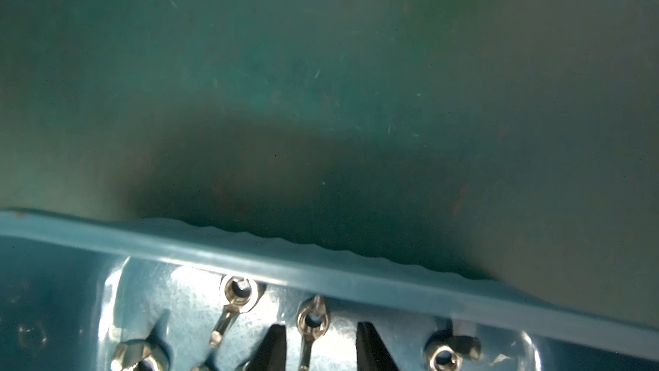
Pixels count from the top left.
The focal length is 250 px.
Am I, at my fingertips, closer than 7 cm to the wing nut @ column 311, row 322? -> Yes.
